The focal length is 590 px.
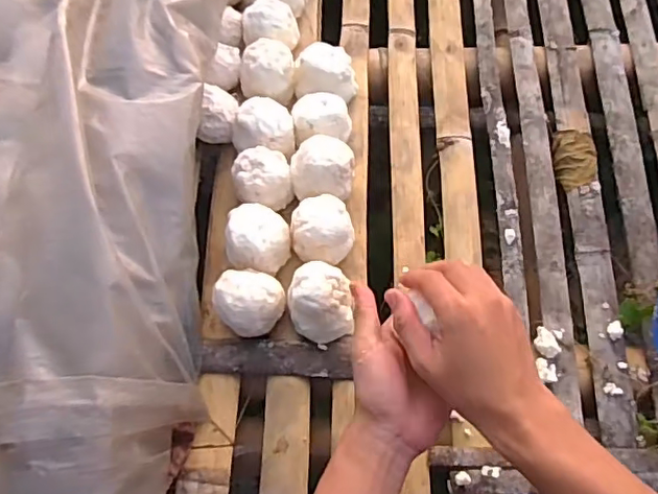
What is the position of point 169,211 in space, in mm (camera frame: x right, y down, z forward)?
(-159, -36, 623)

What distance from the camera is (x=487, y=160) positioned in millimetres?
717

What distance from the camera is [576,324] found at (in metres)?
0.622

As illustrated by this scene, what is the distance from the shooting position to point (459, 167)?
71.7cm

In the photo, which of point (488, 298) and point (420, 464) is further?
point (420, 464)

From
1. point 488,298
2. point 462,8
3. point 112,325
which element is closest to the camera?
point 488,298

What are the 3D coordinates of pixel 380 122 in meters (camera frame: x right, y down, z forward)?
(0.072, -0.167, 0.799)

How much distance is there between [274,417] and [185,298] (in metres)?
0.151

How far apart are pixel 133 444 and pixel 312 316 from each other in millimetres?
196

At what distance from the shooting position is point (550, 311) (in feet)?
2.077

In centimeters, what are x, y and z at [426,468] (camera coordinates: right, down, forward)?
(9.8, 21.9, 57.2)

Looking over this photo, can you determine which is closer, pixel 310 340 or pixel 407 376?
pixel 407 376

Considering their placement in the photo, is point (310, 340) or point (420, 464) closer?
point (420, 464)

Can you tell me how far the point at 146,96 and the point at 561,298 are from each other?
1.639 ft

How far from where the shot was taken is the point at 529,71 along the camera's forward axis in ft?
2.500

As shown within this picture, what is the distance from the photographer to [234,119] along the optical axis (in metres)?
0.715

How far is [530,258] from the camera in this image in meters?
0.660

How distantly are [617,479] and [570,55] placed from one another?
58.9cm

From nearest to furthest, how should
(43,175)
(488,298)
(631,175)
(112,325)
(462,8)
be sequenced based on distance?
1. (488,298)
2. (112,325)
3. (43,175)
4. (631,175)
5. (462,8)

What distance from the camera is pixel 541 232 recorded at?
0.667m

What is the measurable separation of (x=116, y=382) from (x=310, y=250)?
230mm

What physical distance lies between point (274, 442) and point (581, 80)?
588 mm

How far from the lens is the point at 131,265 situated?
1.869 ft
